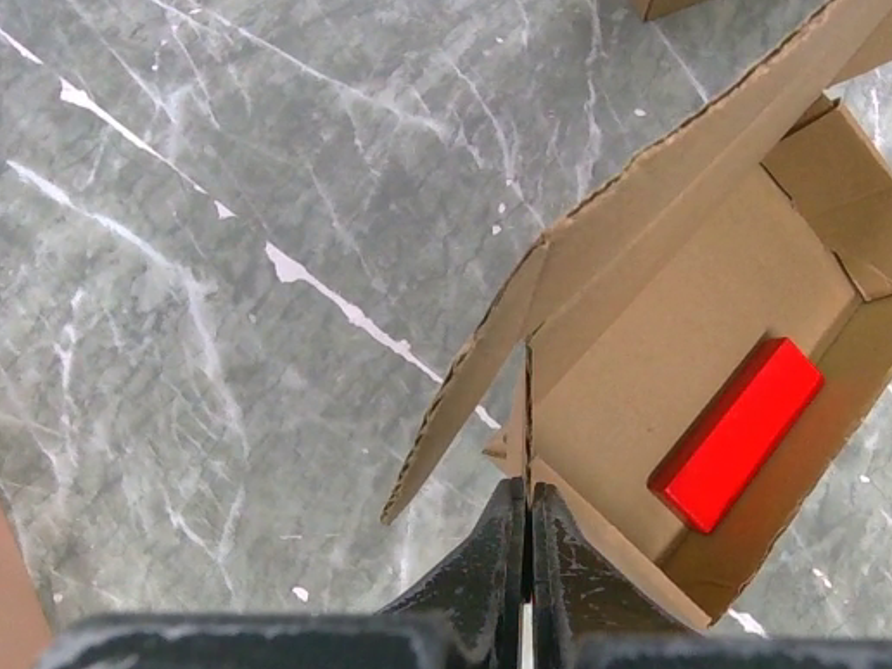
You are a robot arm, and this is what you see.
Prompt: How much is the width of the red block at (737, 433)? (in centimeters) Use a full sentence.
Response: To grasp the red block at (737, 433), the gripper must open about 3.1 centimeters.

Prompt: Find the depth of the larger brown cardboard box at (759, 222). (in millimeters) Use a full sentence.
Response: Looking through the camera, the larger brown cardboard box at (759, 222) is about 300 millimeters away.

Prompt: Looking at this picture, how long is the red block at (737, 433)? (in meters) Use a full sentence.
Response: End to end, the red block at (737, 433) spans about 0.086 meters.

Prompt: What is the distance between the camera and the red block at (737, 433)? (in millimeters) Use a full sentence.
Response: The distance from the camera to the red block at (737, 433) is 274 millimeters.

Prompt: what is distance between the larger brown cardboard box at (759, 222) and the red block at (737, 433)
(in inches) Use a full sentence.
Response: As the crow flies, the larger brown cardboard box at (759, 222) to the red block at (737, 433) is 3.9 inches.

